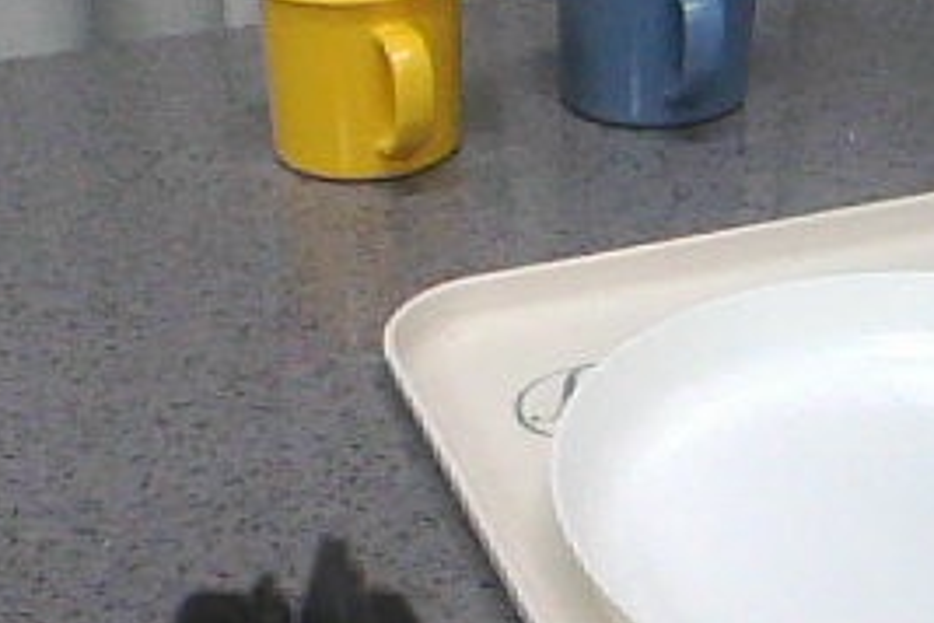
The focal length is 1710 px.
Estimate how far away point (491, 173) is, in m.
0.597
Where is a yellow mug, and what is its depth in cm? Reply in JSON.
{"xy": [358, 1], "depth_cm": 55.9}
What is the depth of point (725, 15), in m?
0.591
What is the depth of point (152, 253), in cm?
55.8
